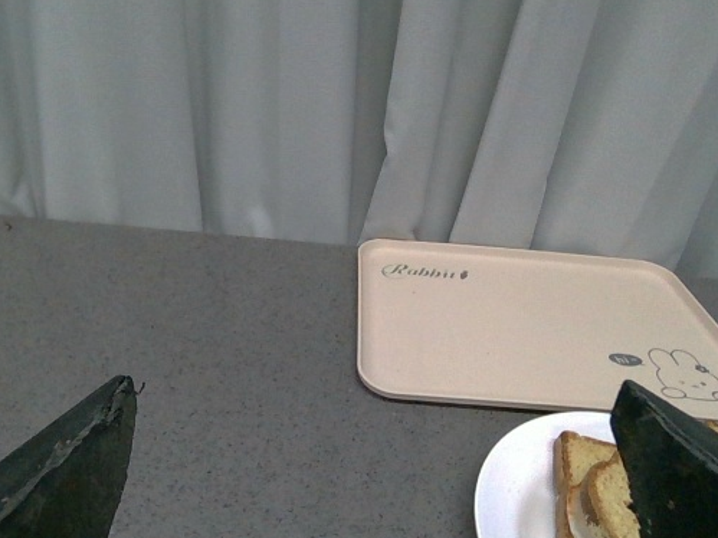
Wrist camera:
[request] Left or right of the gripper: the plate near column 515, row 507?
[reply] right
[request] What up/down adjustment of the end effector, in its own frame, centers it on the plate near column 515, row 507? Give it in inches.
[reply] 9.7 in down
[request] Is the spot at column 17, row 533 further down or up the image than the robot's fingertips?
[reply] down
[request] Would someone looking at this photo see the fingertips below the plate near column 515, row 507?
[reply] no
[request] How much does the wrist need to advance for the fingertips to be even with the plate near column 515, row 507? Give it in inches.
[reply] 7.2 in
